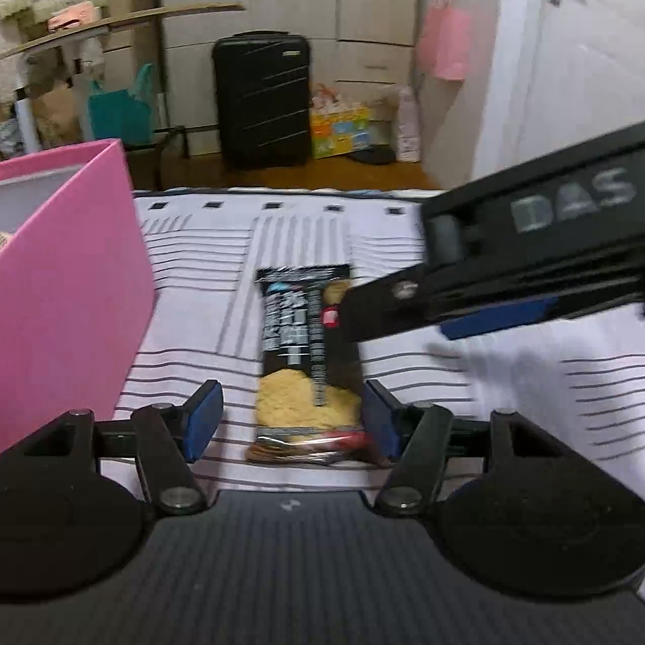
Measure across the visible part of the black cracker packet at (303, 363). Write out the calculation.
Physical size ≈ 4.8 cm
Edges: (262, 362), (361, 365)
Apparent size = sqrt((361 - 262)^2 + (365 - 362)^2) = 99 px
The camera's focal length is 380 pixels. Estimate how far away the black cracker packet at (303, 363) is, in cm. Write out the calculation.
Distance = focal length * physical size / apparent size = 380 * 4.8 / 99 = 18.4 cm
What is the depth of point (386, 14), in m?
1.182
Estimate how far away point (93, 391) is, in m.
0.159
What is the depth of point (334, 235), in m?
0.288
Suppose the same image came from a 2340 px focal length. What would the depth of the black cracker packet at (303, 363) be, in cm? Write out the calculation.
Distance = focal length * physical size / apparent size = 2340 * 4.8 / 99 = 113.5 cm
